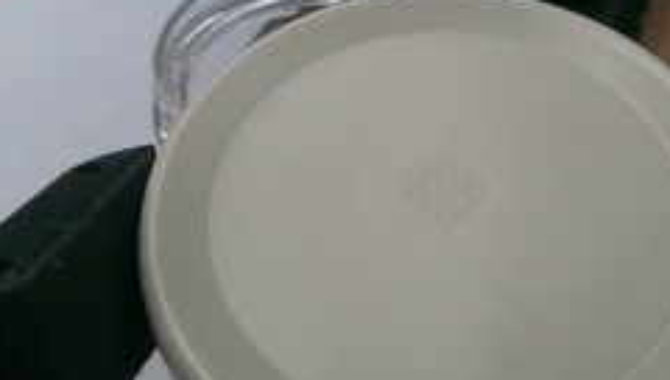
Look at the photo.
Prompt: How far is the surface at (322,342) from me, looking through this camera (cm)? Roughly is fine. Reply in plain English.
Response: 7 cm.

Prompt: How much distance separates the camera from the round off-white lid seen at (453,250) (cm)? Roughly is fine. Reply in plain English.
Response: Looks like 7 cm.

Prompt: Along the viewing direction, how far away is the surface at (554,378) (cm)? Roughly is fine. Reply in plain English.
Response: 6 cm from the camera.

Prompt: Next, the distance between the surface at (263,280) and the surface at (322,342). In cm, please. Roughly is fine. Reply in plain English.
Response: Straight line: 1 cm.

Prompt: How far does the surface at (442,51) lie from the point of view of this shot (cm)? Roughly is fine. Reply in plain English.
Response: Maybe 9 cm.

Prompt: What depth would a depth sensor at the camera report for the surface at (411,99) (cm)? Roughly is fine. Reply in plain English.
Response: Approximately 9 cm.

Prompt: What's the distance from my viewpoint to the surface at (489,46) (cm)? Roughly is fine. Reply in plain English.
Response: I'd estimate 9 cm.

